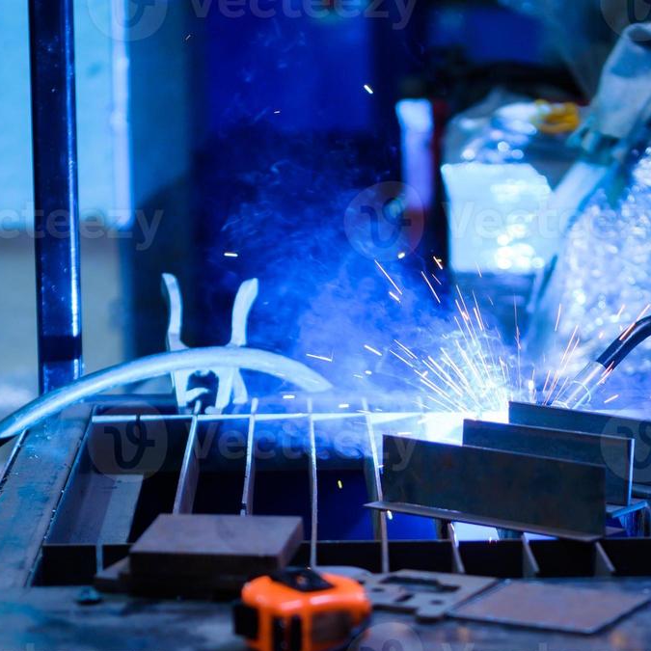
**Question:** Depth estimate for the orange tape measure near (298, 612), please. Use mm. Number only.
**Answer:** 1163

